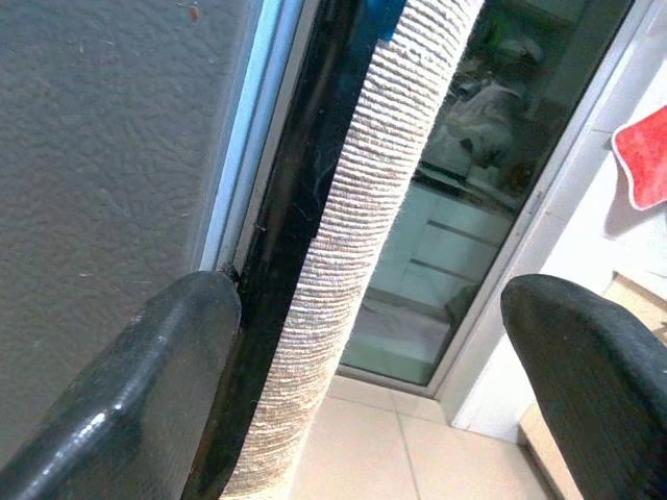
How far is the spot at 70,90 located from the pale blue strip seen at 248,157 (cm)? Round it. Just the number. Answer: 4
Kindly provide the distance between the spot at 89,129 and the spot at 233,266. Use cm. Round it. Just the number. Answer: 4
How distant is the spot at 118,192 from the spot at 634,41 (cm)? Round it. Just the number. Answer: 122
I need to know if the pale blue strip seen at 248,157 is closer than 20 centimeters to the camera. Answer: yes
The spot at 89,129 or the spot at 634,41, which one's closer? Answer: spot at 89,129
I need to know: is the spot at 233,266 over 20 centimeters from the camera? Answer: no
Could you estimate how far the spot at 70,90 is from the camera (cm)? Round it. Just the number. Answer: 9
